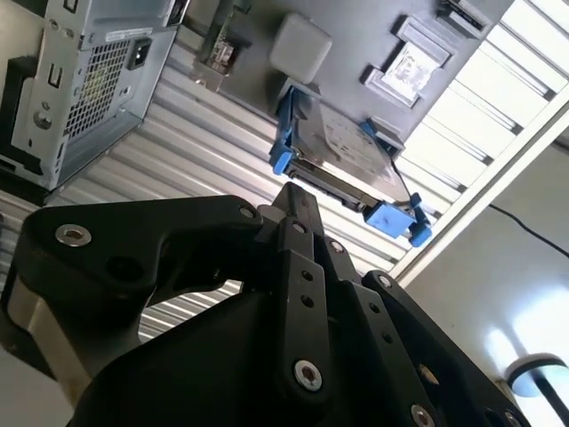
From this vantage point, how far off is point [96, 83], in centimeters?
Close to 23.8 cm.
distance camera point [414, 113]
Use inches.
Estimated at 13.4 in.
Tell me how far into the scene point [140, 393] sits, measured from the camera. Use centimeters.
It's 5.4 cm away.
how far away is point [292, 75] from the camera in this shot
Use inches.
Its depth is about 7.8 in.
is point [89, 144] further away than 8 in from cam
yes
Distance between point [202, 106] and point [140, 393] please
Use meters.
Around 0.328 m.
